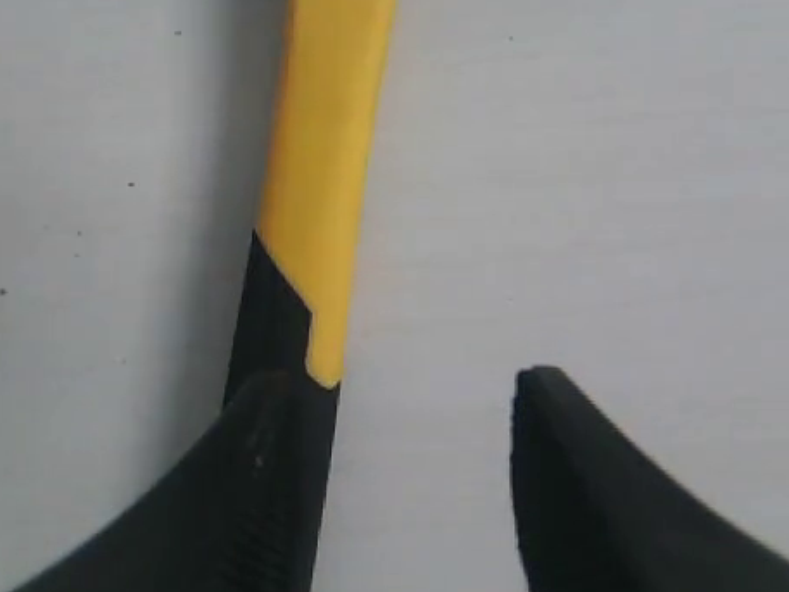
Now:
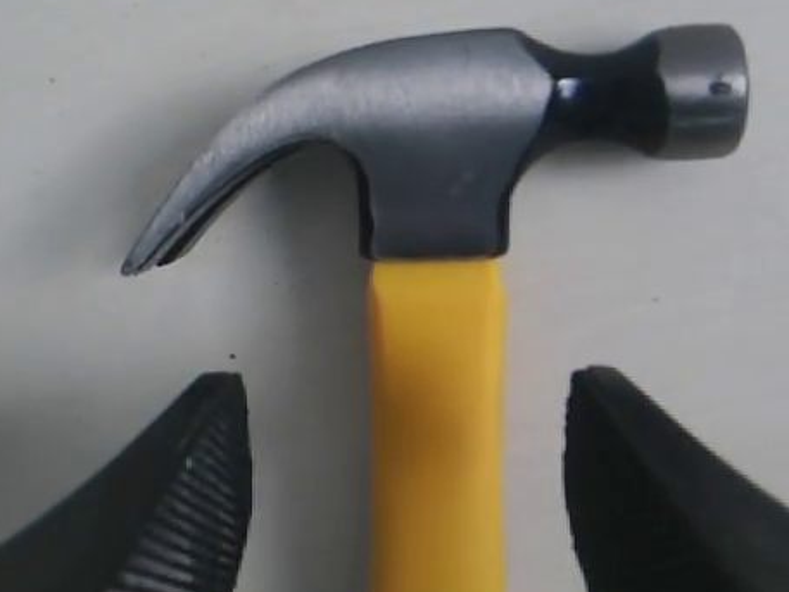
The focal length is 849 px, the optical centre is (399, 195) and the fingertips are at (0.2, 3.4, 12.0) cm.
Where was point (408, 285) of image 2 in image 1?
out of view
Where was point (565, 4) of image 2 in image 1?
out of view
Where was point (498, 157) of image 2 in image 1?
out of view
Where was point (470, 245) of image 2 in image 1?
out of view
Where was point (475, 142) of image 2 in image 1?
out of view
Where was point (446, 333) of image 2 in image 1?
[345, 21]
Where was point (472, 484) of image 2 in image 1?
[346, 137]
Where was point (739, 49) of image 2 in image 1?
out of view
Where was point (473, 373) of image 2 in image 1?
[361, 55]
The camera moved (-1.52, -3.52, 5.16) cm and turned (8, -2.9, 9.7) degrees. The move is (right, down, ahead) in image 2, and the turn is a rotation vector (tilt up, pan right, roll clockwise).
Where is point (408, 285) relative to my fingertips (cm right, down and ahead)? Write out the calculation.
Same point in image 1: out of view, so can't triangulate
Depth by eye ~ 14.9 cm
Right of the camera = (x - centre x) * depth / focal length = (408 - 399) * 14.9 / 849 = 0.2 cm
Down from the camera = (y - centre y) * depth / focal length = (285 - 195) * 14.9 / 849 = 1.6 cm
Offset = (right, down, depth) - fingertips = (0.2, 1.6, 14.9) - (0.2, 3.4, 12.0) = (0.0, -1.8, 2.9) cm
Would the fingertips close on that exact spot? no
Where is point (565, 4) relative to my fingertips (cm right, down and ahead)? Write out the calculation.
Same point in image 1: out of view, so can't triangulate
Depth by eye ~ 16.8 cm
Right of the camera = (x - centre x) * depth / focal length = (565 - 399) * 16.8 / 849 = 3.3 cm
Down from the camera = (y - centre y) * depth / focal length = (4 - 195) * 16.8 / 849 = -3.8 cm
Offset = (right, down, depth) - fingertips = (3.3, -3.8, 16.8) - (0.2, 3.4, 12.0) = (3.1, -7.2, 4.8) cm
Would the fingertips close on that exact spot? no
